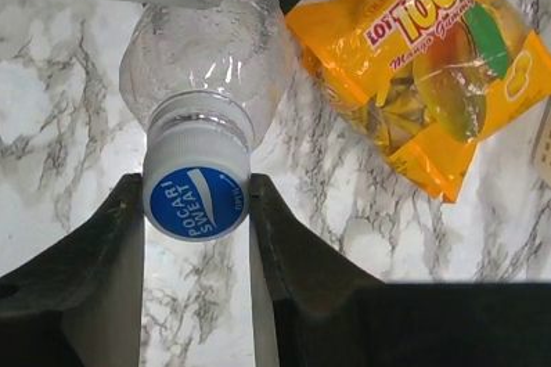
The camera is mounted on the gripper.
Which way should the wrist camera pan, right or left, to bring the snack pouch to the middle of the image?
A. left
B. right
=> B. right
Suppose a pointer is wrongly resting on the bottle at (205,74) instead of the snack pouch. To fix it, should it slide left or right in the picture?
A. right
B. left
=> A. right
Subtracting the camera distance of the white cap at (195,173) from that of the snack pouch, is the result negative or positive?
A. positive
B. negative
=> A. positive
